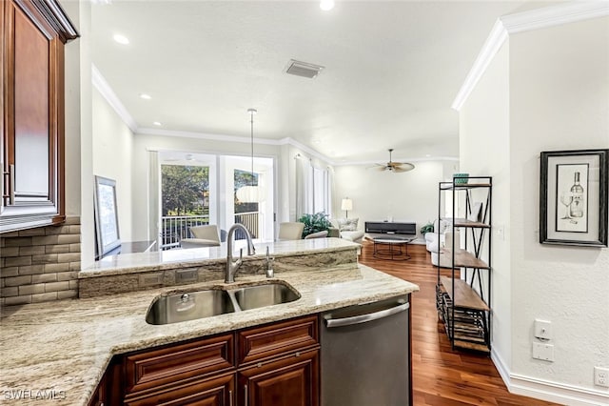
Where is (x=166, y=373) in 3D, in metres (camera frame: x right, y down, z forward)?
(-0.56, 0.68, 1.06)

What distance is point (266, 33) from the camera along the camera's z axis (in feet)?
6.63

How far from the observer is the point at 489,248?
2.36m

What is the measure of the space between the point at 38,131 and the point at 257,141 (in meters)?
4.43

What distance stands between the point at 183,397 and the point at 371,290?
41.6 inches

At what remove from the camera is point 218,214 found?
5344 millimetres

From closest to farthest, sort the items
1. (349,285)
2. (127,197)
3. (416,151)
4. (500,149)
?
(349,285), (500,149), (127,197), (416,151)

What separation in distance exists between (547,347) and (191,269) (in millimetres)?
2532

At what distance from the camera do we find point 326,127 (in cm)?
466

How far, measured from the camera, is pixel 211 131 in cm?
481

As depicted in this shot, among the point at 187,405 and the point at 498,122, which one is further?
the point at 498,122

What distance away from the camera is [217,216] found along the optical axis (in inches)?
210

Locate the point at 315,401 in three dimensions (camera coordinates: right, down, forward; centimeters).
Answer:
(6, 101, 135)

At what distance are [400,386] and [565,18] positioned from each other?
8.67ft

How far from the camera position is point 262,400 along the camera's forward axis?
123 cm

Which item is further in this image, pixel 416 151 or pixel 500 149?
pixel 416 151

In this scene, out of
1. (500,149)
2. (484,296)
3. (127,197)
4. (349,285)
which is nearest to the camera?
(349,285)

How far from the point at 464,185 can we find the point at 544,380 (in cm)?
153

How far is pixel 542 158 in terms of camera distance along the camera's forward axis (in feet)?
6.12

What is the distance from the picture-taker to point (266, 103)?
3.45m

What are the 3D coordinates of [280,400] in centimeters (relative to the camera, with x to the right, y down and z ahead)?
(-12, 95, 127)

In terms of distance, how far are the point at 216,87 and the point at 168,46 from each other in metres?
0.81

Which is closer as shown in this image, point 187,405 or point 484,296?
point 187,405
